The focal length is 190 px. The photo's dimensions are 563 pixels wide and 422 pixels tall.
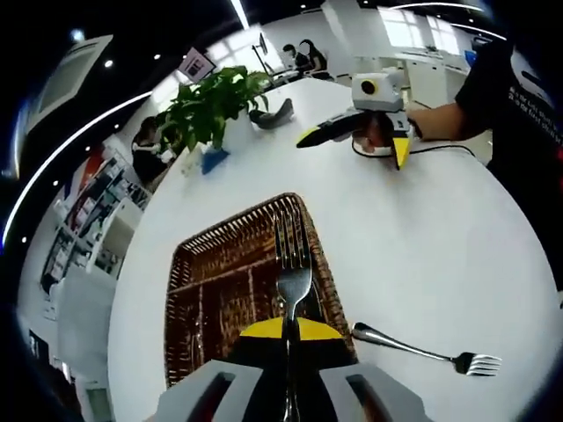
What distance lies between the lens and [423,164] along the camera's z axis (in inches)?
10.36

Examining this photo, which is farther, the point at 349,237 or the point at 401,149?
the point at 349,237

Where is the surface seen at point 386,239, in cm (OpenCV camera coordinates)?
(12.4, 1.5, 22.0)

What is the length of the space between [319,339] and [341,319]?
0.075 metres

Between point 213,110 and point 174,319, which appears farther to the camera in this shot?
point 213,110

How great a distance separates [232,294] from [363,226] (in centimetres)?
20.9

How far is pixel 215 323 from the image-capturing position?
0.713 feet

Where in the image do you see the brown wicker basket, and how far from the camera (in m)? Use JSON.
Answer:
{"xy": [180, 264], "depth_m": 0.289}

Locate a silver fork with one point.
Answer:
(292, 257)

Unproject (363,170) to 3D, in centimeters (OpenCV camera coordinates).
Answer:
(13.2, -10.4, 31.0)

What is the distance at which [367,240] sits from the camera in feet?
0.761

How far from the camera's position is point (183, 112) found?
1.271 feet

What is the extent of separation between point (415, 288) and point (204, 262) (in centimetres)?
32.8

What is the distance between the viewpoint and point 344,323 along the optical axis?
5.49 inches

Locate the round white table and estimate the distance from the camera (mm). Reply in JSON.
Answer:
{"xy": [422, 246], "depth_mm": 193}

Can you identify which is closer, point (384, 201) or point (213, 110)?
point (384, 201)

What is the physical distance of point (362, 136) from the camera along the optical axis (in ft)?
0.913

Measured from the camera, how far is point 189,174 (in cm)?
62.6

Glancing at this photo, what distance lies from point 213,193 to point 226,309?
13.41 inches

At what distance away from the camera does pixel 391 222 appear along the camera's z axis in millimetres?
231

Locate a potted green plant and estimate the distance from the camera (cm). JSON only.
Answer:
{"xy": [211, 104], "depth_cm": 40.0}
